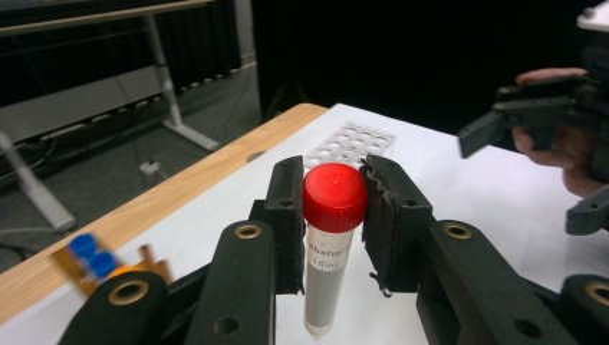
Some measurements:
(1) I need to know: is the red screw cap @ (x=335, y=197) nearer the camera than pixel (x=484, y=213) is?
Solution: Yes
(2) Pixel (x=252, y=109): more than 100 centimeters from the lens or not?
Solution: Yes
